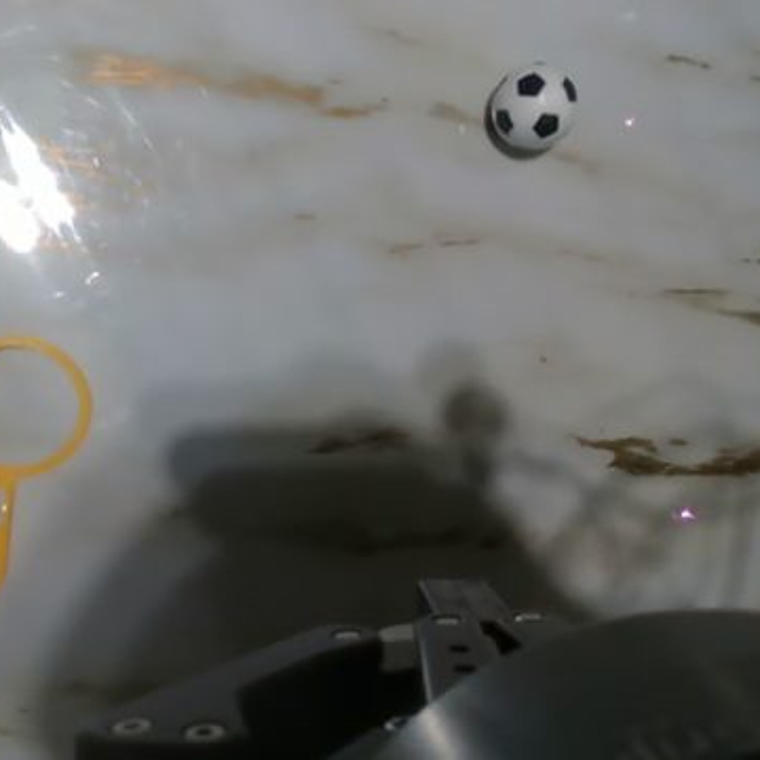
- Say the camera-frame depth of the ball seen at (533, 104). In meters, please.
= 0.396
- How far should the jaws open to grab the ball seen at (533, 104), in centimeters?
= 3.4
